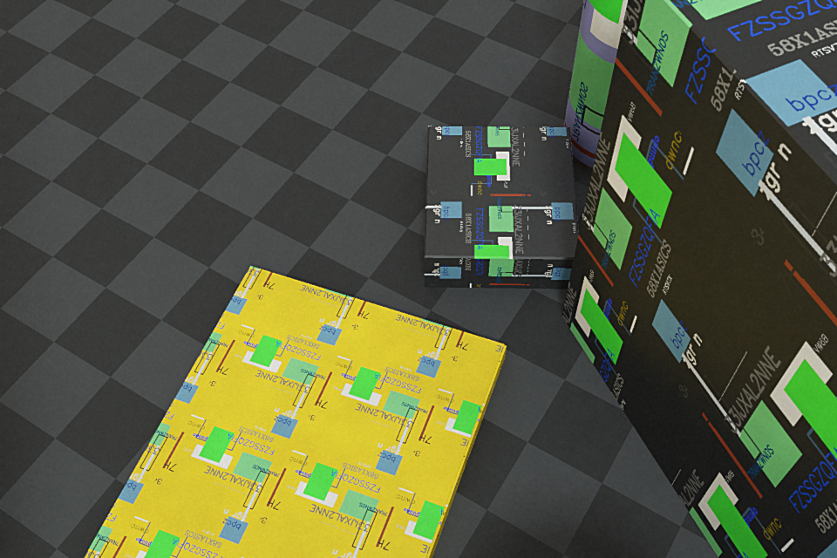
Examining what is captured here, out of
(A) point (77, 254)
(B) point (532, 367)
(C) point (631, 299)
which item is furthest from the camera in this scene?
(A) point (77, 254)

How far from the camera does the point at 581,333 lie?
1.445 feet

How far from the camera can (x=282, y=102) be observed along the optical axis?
21.31 inches

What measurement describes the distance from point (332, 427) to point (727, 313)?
18.4cm

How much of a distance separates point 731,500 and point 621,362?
0.08 metres

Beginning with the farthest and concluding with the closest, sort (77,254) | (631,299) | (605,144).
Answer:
(77,254) → (631,299) → (605,144)

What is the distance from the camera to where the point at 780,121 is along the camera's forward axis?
248 millimetres

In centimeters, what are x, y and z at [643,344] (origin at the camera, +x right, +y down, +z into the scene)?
(9.2, 2.7, 38.0)

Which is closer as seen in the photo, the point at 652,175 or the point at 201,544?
the point at 652,175

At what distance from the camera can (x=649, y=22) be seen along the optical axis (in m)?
0.29

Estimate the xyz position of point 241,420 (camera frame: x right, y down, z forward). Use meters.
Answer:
(-0.079, 0.064, 0.416)

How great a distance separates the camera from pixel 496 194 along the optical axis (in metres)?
0.47

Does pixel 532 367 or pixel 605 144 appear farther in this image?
pixel 532 367

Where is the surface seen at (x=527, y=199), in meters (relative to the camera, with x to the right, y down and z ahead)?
(0.054, -0.040, 0.463)

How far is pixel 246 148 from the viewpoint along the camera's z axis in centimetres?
52.2

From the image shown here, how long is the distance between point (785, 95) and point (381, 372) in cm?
23.0

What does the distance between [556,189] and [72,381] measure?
0.832 feet

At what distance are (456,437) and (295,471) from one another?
0.07 meters

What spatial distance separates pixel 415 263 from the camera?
47.6 cm

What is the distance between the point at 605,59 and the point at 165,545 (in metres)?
0.30

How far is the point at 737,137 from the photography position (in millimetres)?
268

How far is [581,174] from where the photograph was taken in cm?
50.7

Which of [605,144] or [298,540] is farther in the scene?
[298,540]
